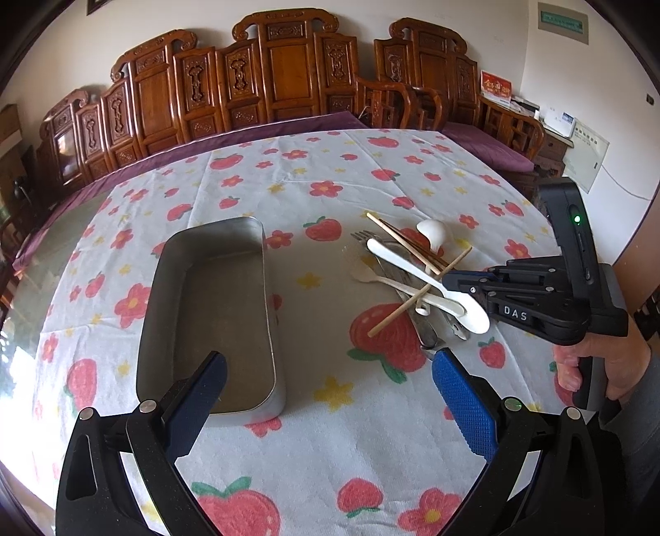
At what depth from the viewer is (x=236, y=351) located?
0.227 metres

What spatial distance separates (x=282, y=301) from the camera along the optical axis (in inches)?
10.47

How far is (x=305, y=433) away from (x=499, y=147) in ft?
4.438

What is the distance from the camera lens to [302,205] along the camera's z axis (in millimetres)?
375

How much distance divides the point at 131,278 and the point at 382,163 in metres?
0.497

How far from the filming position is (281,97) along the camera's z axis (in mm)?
995

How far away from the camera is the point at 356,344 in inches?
9.20

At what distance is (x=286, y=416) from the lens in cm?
19.1

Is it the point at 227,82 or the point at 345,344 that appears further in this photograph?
the point at 227,82

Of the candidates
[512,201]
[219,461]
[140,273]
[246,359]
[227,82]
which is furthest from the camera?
[227,82]

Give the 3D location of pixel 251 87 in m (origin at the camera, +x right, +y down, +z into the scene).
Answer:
(-0.378, -0.937, 0.926)

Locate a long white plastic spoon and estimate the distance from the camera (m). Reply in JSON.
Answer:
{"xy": [428, 280], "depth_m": 0.255}

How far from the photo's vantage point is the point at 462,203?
15.40 inches

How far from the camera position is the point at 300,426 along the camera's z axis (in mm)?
186

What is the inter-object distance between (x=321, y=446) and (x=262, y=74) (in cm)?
137.6

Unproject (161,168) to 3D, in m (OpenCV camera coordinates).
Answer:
(-0.464, -0.309, 0.535)

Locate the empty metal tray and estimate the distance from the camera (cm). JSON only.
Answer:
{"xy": [206, 305], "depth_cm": 25.9}

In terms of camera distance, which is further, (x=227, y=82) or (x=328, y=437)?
(x=227, y=82)

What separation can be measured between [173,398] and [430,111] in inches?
44.93
